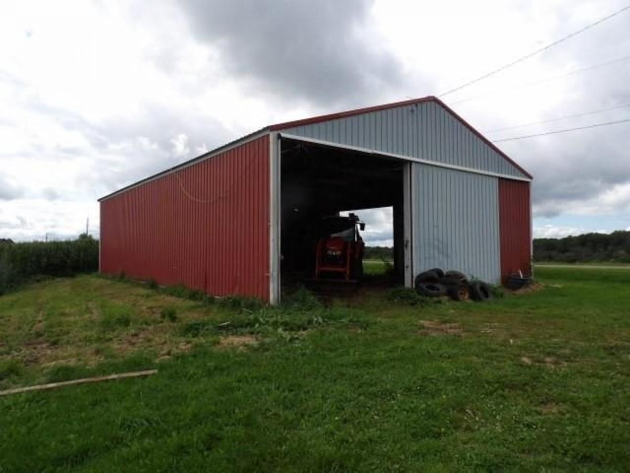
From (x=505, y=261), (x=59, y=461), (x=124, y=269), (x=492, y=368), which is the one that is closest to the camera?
(x=59, y=461)

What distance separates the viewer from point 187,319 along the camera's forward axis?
8758 mm

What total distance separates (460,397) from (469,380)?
1.55 ft

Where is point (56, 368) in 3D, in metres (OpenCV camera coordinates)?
(-3.03, 1.54, 5.29)

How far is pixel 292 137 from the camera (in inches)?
381

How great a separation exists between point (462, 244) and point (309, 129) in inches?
242

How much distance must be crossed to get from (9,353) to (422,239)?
939 cm

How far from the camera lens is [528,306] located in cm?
1002

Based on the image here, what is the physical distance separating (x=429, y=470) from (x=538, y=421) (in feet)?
4.08

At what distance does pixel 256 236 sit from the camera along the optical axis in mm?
10008

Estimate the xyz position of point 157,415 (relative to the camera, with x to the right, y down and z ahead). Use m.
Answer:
(-1.31, 1.49, 3.74)

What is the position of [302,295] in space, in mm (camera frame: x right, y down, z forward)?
(-276, 1266, 9648)

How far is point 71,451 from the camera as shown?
320cm

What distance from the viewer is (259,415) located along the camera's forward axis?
3.75 meters

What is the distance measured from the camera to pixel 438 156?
12.8 m

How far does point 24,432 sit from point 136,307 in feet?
24.8

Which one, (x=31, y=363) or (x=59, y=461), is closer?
(x=59, y=461)

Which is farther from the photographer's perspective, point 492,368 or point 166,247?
point 166,247

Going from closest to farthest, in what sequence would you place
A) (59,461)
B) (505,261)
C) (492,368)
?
(59,461), (492,368), (505,261)

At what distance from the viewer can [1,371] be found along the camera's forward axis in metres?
5.22

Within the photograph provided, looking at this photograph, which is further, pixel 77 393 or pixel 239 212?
pixel 239 212

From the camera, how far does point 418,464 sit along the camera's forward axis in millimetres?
2926

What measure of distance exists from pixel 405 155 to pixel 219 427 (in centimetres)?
973
